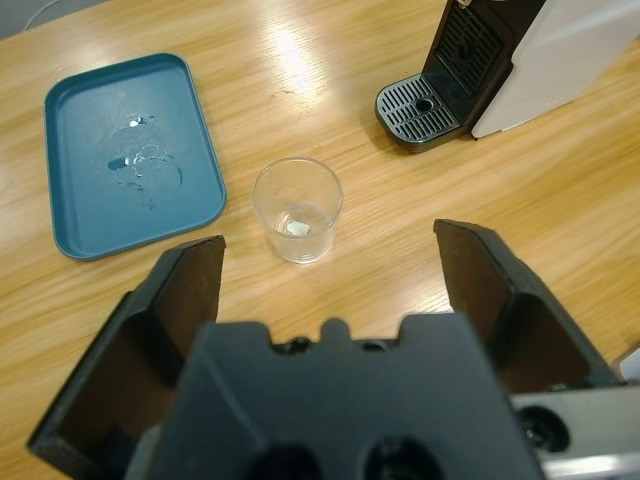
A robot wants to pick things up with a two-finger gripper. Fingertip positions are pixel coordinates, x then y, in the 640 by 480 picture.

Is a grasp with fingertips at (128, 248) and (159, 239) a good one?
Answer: No

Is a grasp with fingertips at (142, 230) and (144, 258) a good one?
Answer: Yes

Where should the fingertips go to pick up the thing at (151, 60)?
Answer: [[42, 175], [68, 167]]

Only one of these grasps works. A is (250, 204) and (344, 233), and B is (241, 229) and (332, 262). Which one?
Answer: A

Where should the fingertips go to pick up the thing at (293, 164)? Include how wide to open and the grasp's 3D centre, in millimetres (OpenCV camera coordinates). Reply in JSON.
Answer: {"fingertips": [[247, 209], [349, 201]], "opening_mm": 90, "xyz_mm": [-24, -48, 262]}

